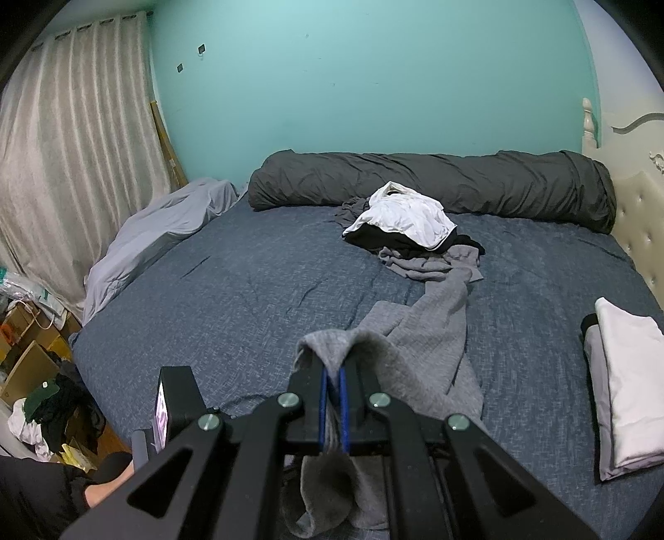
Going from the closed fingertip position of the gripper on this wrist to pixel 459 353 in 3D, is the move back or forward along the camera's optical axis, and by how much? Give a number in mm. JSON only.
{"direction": "forward", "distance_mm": 283}

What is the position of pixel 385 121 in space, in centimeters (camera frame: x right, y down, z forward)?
(26.3, -79.5, 103.1)

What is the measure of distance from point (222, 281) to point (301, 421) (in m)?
0.799

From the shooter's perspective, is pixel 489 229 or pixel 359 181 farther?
pixel 359 181

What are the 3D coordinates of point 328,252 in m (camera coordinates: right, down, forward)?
(-0.007, -0.107, 0.811)

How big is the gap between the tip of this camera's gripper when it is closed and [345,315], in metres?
0.457

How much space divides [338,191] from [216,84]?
3.937 ft

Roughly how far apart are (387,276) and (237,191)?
1278 mm

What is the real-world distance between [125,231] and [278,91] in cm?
121.0

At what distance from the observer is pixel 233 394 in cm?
46.5

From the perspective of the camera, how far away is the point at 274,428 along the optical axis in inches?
2.44

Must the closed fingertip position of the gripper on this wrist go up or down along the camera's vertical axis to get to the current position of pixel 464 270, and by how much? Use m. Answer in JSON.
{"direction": "up", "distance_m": 0.078}

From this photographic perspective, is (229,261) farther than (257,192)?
No

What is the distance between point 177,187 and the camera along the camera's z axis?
1.645 metres

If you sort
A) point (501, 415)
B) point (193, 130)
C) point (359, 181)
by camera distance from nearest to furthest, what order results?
point (501, 415), point (359, 181), point (193, 130)

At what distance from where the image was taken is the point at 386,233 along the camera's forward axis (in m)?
0.701

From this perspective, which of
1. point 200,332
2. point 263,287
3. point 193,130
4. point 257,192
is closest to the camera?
point 200,332

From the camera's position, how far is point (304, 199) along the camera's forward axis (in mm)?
1112

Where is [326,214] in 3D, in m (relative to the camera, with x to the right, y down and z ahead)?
(-0.019, -0.304, 1.046)

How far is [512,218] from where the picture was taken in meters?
0.776

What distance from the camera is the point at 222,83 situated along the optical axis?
1133mm

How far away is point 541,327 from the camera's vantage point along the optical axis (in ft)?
1.372

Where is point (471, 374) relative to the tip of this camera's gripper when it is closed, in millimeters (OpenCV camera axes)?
(251, 121, 262)

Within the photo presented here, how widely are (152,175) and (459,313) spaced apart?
2.061m

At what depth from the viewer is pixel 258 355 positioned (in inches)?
21.15

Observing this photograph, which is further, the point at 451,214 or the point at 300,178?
the point at 300,178

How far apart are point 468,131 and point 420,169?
353mm
